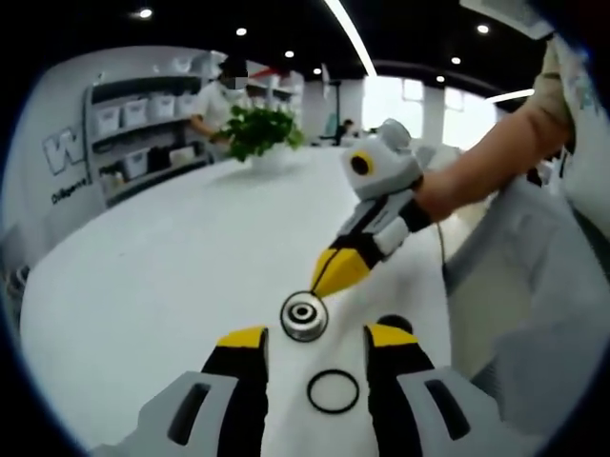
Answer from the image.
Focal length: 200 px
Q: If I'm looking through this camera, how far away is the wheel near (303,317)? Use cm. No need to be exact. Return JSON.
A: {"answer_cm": 19}
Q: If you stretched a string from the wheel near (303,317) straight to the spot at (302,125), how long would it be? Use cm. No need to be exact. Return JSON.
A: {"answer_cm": 511}
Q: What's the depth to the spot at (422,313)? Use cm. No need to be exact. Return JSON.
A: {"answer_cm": 21}
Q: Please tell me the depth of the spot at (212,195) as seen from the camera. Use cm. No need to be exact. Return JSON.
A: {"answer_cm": 59}
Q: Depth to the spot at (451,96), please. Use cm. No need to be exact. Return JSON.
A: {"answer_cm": 320}
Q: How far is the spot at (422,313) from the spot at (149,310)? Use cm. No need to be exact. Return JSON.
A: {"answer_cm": 36}
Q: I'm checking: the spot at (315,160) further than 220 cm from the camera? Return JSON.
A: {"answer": false}
